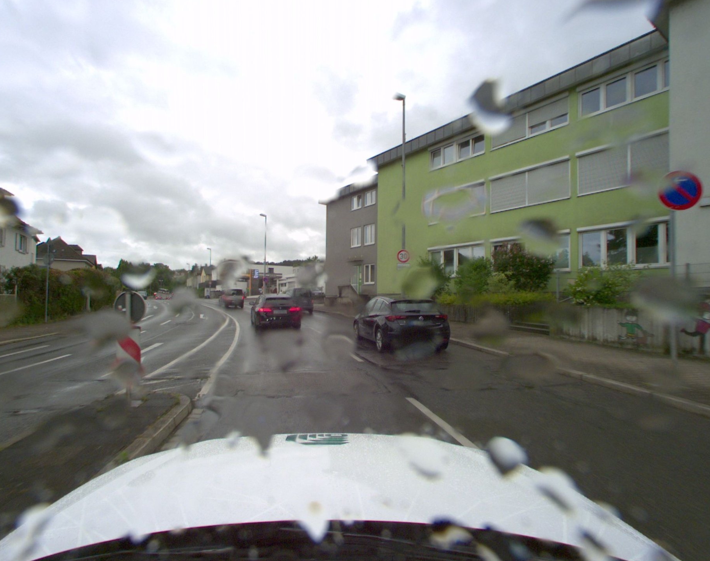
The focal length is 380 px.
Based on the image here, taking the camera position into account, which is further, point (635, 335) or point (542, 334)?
point (542, 334)

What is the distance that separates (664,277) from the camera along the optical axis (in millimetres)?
15266

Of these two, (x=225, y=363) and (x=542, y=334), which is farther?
(x=542, y=334)

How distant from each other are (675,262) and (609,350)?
5.83 m

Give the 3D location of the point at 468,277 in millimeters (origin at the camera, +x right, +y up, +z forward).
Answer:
(4870, 115, 17423)

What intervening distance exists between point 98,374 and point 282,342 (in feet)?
23.8

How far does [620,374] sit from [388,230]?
66.7ft

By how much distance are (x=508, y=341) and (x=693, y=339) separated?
3618mm

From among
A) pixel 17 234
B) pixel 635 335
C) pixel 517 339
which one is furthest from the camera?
pixel 17 234

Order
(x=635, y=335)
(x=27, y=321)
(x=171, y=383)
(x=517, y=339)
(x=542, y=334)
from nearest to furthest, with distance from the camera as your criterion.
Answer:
(x=171, y=383) → (x=635, y=335) → (x=517, y=339) → (x=542, y=334) → (x=27, y=321)

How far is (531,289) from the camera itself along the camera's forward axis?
17.4m

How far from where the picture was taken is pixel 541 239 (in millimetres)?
18822

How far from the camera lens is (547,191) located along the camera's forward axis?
60.9 ft

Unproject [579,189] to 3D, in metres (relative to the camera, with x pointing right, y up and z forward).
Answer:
(9.44, 3.84, 17.56)

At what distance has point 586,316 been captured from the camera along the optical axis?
35.4 feet

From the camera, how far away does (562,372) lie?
7.19 meters

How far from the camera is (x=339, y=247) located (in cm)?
3478

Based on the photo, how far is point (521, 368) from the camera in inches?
301

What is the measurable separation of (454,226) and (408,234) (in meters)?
3.36

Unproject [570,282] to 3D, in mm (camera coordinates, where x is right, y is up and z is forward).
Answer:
(6111, -78, 11723)

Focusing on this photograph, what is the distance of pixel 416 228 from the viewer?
79.7ft

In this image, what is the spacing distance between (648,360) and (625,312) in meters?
2.20

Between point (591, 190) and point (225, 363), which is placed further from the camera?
point (591, 190)
